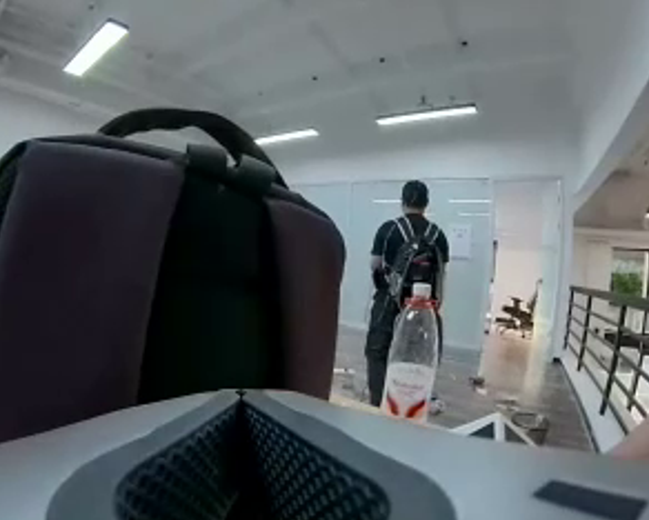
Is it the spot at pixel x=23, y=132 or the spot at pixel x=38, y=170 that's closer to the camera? The spot at pixel x=38, y=170
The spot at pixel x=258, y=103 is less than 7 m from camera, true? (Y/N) Y
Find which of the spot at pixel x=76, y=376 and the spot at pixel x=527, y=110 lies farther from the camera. The spot at pixel x=527, y=110
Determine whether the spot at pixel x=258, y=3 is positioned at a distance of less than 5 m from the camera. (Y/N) Y
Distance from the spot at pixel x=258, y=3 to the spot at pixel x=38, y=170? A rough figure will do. About 4.0 m
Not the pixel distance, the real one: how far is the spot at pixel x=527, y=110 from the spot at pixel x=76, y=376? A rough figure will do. About 5.8 m
